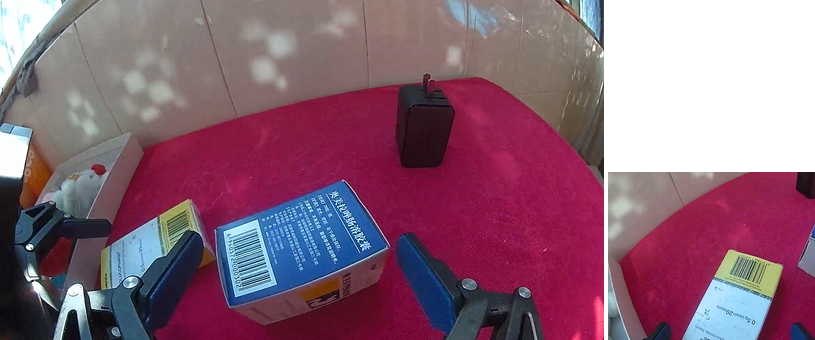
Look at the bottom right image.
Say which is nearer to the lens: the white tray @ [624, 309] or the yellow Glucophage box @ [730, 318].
yellow Glucophage box

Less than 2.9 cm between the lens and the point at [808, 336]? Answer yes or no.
no

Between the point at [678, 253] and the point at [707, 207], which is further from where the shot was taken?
point at [707, 207]

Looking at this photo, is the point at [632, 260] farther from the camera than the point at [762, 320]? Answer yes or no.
yes

